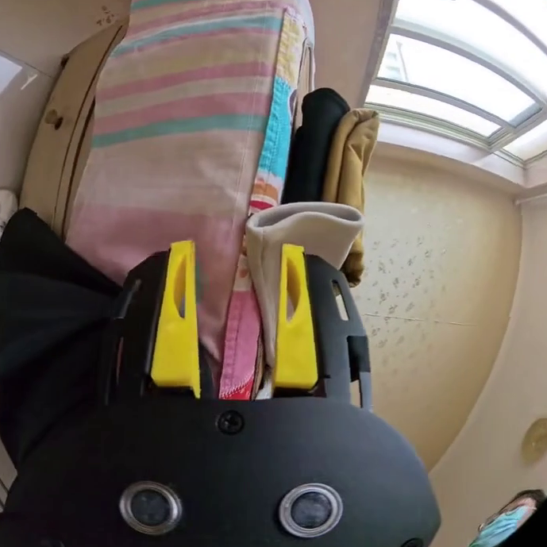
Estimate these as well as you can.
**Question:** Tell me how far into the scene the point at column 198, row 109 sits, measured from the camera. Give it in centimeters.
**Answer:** 23.9 cm

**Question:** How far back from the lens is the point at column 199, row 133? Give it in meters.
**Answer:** 0.243 m

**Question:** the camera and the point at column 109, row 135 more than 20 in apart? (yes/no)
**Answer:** no

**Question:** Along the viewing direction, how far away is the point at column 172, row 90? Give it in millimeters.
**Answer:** 236 mm

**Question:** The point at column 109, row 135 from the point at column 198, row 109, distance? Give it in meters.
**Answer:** 0.179 m

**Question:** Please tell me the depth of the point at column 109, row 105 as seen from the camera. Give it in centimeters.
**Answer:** 24.7 cm

